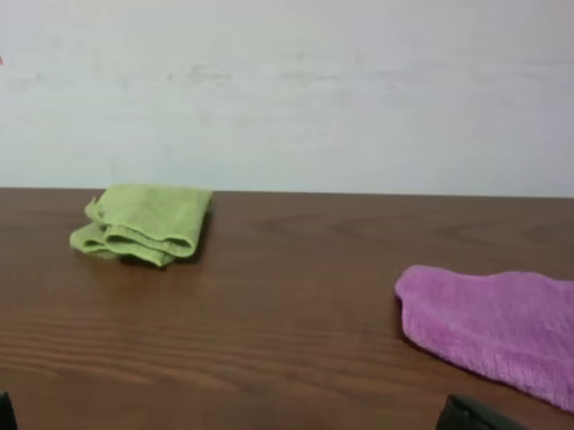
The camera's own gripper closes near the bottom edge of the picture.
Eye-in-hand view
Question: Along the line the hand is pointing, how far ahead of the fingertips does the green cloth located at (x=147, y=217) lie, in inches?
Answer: approximately 15.0 in

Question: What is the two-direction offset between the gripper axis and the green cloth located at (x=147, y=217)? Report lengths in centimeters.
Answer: 7.7 cm left, then 10.4 cm down

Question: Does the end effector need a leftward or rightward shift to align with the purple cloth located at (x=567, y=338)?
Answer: right

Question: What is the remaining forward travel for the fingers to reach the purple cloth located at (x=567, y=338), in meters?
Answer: approximately 0.216 m

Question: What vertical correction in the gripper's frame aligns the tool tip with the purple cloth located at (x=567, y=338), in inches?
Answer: 5.5 in down

